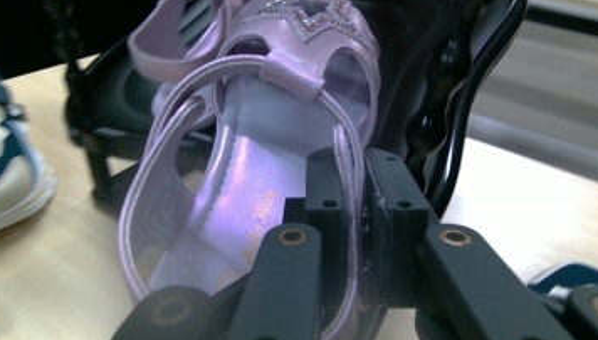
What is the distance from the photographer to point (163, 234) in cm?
12.3

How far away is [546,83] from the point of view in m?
1.338

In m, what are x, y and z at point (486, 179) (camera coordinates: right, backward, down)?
(0.219, -0.414, 0.011)

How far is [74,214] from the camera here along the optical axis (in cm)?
32.6

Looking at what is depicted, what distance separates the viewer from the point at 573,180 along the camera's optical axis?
428 mm

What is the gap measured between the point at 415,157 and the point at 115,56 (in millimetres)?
257

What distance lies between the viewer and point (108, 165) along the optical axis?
12.35 inches

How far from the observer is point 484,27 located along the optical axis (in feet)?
0.813

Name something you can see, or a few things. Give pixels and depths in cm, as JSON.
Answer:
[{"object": "strap", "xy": [348, 175], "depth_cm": 9.6}, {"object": "star-trimmed sandal", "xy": [249, 148], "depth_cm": 14.4}]

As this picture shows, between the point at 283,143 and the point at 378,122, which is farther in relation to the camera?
the point at 378,122

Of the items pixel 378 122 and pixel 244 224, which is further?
pixel 378 122

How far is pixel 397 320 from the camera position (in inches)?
10.56

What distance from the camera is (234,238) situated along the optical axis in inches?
4.89

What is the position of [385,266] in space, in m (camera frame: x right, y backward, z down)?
(0.019, -0.080, 0.021)

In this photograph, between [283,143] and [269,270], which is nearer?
[269,270]

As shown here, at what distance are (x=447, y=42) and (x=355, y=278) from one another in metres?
0.090

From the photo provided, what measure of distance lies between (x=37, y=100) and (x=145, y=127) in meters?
0.319

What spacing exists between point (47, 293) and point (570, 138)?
1.733 m
